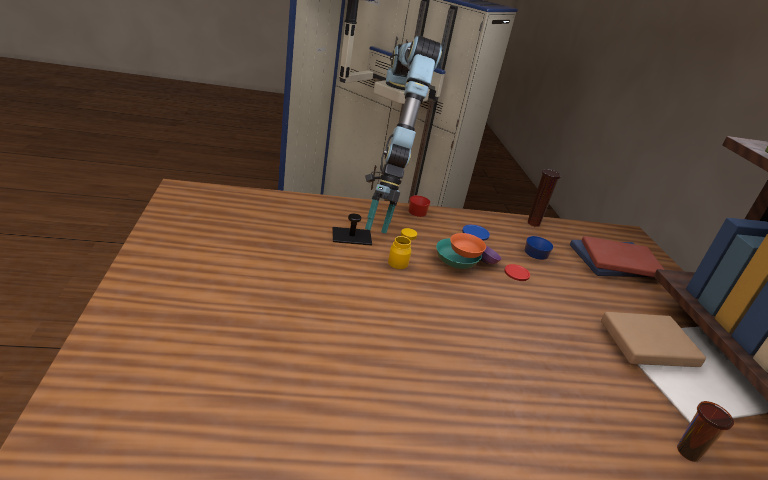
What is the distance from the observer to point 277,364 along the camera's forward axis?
3.953 feet

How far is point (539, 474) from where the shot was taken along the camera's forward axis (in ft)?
3.497

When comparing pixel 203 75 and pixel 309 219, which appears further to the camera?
pixel 203 75

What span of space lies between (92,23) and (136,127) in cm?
164.1

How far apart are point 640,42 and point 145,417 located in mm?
3343

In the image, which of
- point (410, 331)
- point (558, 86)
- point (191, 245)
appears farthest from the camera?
point (558, 86)

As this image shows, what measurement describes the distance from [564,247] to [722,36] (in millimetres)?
1552

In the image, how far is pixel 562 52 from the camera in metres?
4.154

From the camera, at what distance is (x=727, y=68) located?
2499 mm

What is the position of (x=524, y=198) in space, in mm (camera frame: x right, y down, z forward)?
(1123, -332, 4167)

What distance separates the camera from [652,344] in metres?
1.421

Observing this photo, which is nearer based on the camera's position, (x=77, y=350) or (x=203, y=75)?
(x=77, y=350)

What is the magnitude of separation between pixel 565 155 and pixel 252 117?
2722 millimetres

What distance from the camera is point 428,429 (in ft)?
3.665

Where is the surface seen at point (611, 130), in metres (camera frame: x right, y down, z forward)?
(1.483, -0.714, 3.399)

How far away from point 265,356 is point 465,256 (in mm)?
706

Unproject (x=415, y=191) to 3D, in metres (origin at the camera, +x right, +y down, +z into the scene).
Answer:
(0.151, -0.232, 2.496)

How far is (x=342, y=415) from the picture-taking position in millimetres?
1112

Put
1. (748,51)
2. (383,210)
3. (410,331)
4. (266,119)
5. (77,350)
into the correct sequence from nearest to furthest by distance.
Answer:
(77,350) < (410,331) < (383,210) < (748,51) < (266,119)

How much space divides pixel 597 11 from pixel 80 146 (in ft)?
12.395

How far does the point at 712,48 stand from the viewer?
260.3 centimetres

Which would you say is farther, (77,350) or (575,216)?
(575,216)

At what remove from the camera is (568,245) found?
1.941 metres
